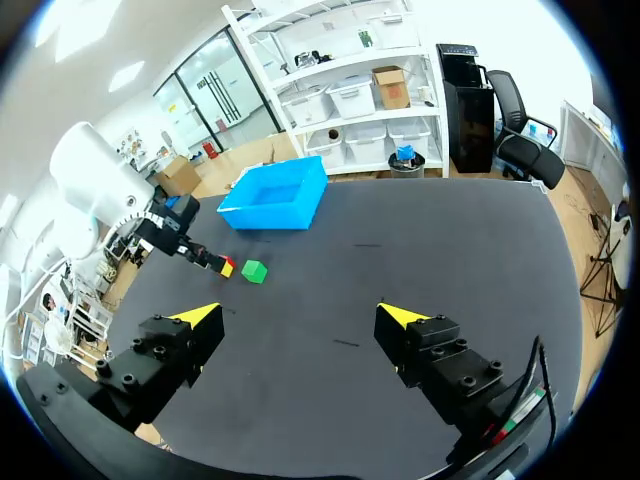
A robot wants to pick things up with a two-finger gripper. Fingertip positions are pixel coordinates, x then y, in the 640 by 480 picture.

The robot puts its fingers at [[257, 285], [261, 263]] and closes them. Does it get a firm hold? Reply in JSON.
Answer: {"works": true}

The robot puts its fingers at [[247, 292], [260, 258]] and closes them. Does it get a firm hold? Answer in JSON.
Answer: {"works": true}

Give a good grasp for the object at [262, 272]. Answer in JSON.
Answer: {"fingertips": [[249, 291], [264, 259]]}

